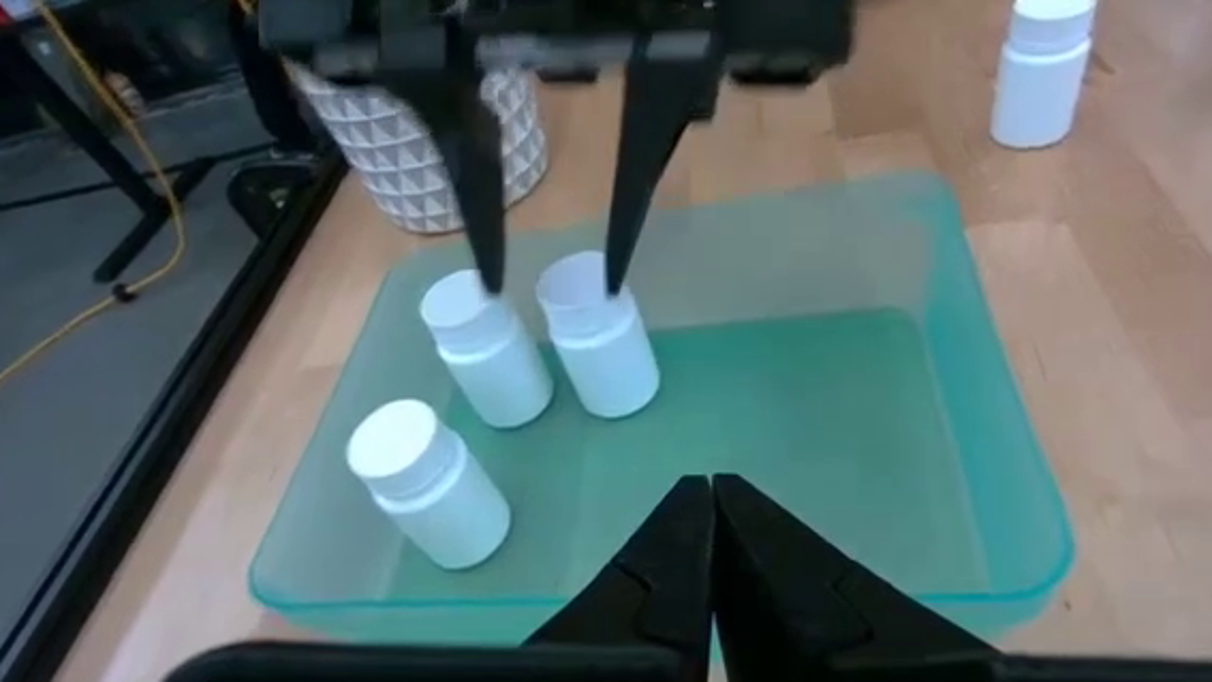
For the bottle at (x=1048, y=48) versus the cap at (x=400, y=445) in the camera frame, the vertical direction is up.
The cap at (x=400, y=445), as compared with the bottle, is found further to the left in the image.
